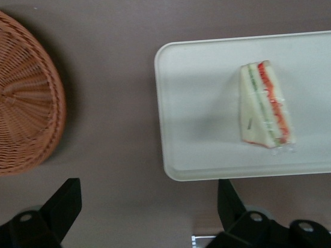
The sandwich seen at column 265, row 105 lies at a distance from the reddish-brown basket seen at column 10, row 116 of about 442 mm.
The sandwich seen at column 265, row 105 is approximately 78 mm in width.
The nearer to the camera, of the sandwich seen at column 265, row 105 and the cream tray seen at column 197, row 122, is the sandwich.
